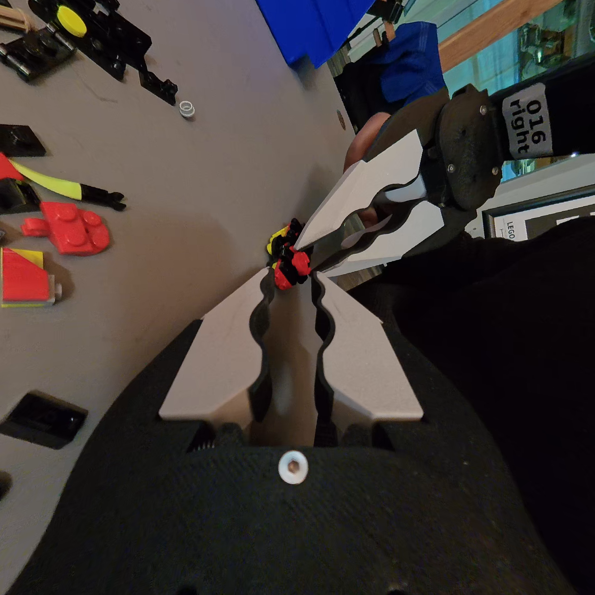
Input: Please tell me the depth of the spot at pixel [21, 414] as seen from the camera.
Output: 65 millimetres
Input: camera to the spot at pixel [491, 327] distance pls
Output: 215 millimetres
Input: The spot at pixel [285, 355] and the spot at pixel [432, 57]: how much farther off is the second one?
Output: 1699 millimetres
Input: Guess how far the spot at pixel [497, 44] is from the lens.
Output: 4259 millimetres
